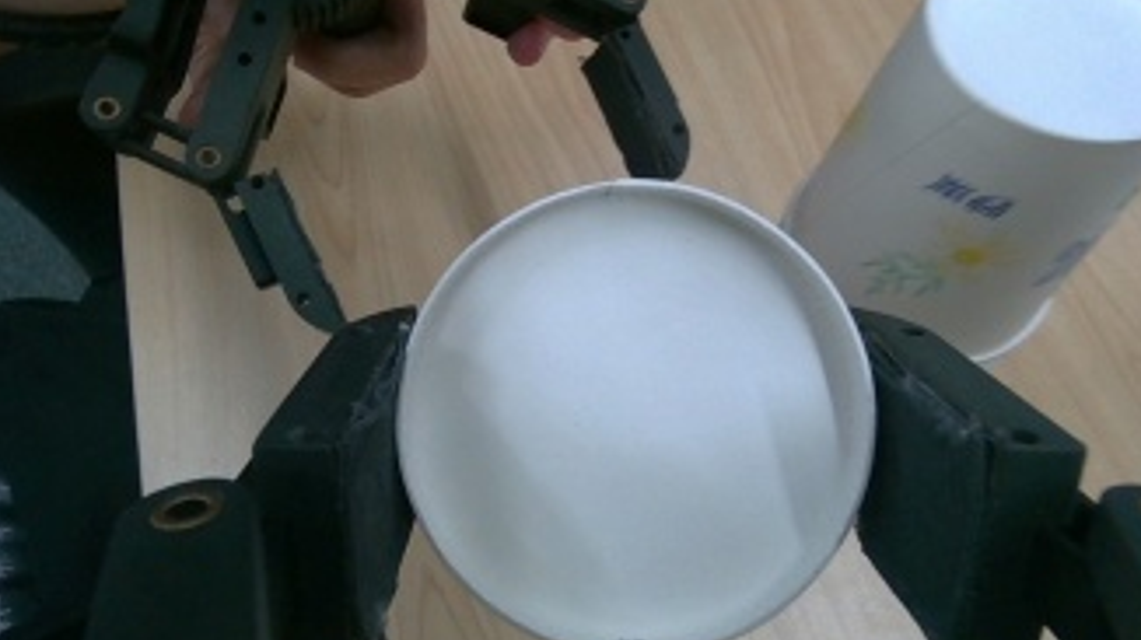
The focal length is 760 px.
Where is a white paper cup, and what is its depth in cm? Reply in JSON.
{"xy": [1058, 68], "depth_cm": 14.0}
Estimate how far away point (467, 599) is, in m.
0.271
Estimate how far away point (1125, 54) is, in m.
0.143
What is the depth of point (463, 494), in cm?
8.7
